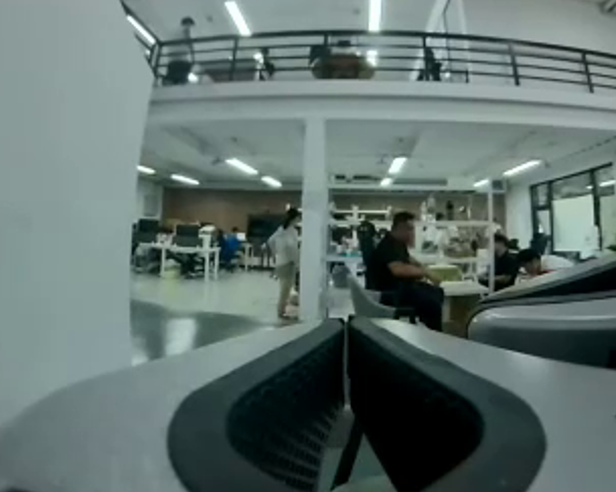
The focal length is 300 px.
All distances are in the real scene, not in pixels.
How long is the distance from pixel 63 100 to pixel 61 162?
308 mm

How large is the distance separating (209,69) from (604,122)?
6.05m

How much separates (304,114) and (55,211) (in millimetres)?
2956

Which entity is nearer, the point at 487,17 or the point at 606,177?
the point at 487,17

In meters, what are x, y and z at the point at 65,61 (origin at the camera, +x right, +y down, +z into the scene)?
(-1.217, -0.812, 1.119)

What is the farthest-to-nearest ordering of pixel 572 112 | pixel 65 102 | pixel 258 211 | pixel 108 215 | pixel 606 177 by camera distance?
pixel 258 211
pixel 606 177
pixel 572 112
pixel 108 215
pixel 65 102

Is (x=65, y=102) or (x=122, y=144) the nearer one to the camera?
(x=65, y=102)

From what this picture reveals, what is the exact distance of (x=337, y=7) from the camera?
523.8 centimetres

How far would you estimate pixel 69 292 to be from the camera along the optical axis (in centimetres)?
145.4

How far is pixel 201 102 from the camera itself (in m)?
3.70

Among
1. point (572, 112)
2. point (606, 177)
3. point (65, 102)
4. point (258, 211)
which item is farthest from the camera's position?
point (258, 211)

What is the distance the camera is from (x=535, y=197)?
7.14 m

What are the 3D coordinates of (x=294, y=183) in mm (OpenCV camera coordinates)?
(-355, -1623, 7898)

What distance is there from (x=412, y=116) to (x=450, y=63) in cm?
134.9

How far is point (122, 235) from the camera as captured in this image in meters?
1.84

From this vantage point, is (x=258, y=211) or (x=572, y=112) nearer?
(x=572, y=112)

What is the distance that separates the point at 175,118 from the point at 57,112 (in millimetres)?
2919

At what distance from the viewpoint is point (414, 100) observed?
3.33 m

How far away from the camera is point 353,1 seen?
500.0 centimetres

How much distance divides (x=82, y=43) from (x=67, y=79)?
0.717ft

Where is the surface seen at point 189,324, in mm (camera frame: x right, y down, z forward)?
(-1353, 937, 3532)

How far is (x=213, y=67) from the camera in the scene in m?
4.12

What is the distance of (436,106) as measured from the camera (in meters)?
3.31
